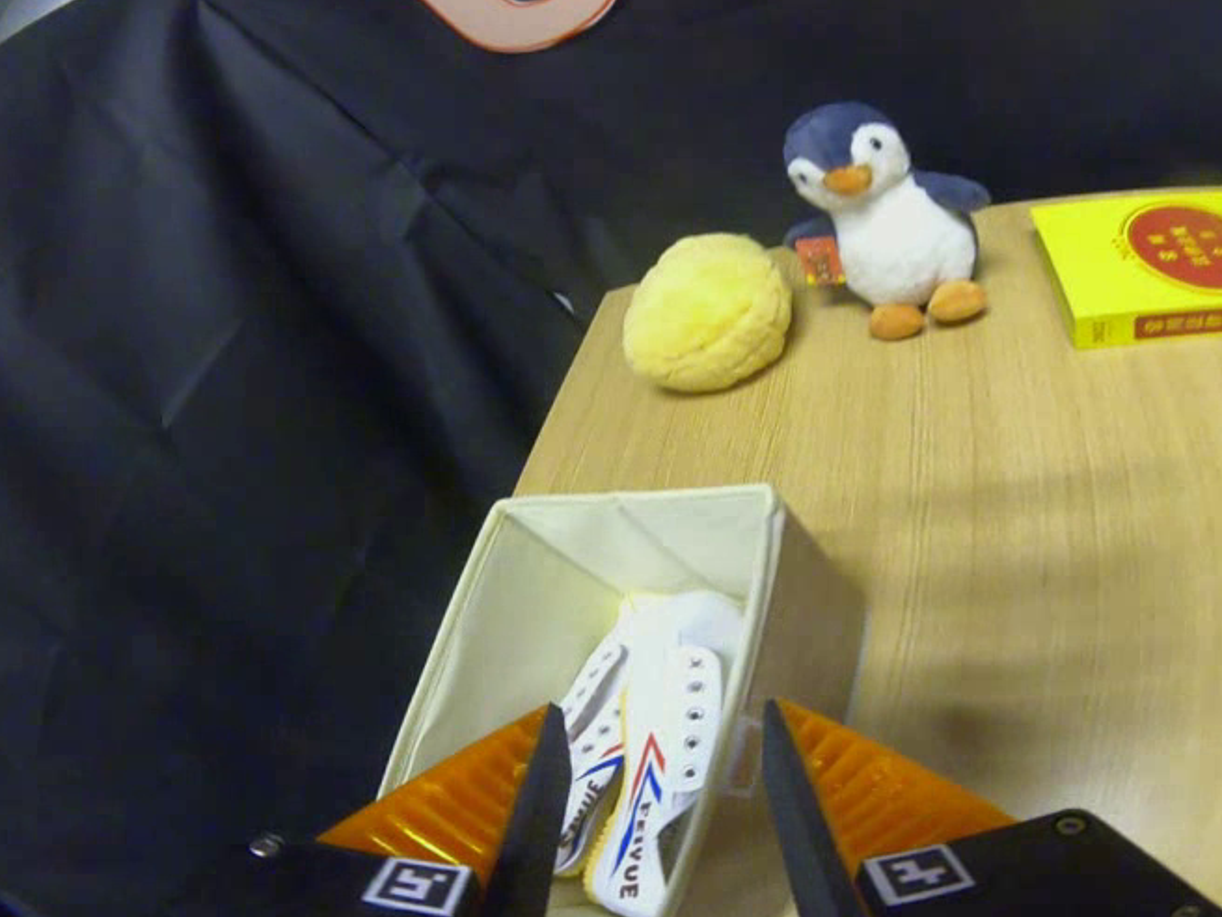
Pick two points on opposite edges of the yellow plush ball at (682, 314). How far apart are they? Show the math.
Actual size ~ 15.0 cm
Opposite edges: (624, 314), (790, 314)
Size in the image = 790 - 624 = 166 px
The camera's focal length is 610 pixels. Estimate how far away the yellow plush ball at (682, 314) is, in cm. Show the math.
Distance from the camera = focal length * actual size / size in the image = 610 * 15.0 / 166 = 55.1 cm
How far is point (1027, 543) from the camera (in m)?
0.33
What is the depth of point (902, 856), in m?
0.07
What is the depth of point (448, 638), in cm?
32.4
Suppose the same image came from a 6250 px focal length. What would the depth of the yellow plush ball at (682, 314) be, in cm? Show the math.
Distance from the camera = focal length * actual size / size in the image = 6250 * 15.0 / 166 = 564.8 cm
